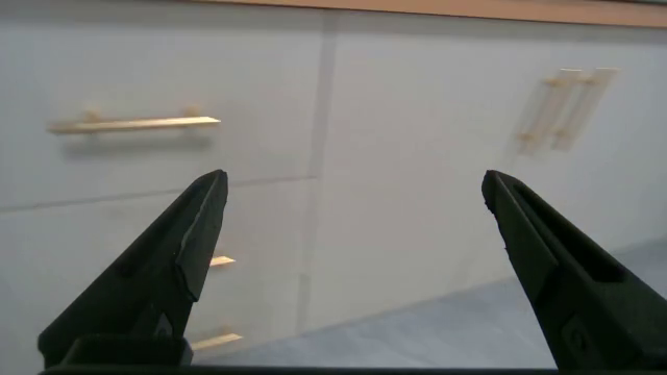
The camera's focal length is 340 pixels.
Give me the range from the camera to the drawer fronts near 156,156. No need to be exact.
about 425 mm
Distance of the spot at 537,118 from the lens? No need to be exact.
about 670 mm
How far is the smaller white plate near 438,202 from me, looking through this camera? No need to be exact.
This image doesn't seem to have a smaller white plate in it.
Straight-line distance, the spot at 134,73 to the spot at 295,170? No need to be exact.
about 243 mm
